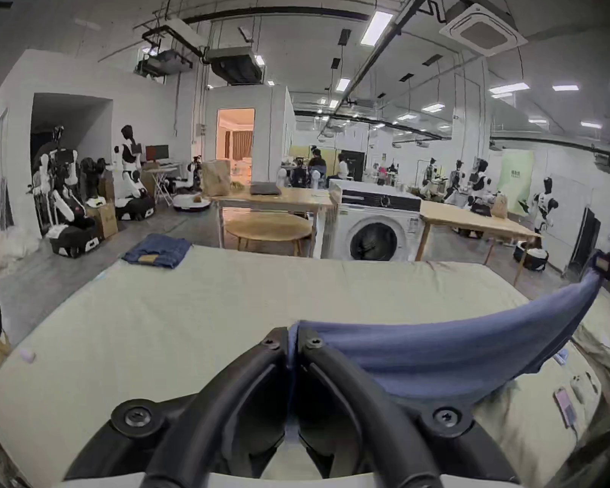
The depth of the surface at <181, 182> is 3.23 meters.
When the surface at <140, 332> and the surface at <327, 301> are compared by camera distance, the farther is the surface at <327, 301>.
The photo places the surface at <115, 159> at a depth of 2.28 meters.
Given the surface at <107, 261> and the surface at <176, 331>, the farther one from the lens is the surface at <107, 261>.
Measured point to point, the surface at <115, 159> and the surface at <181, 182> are 1.24 meters apart.
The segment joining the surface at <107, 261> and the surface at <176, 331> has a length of 2.07 meters.
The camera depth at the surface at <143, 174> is 3.42 meters.
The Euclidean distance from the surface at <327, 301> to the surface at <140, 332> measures 0.57 meters.
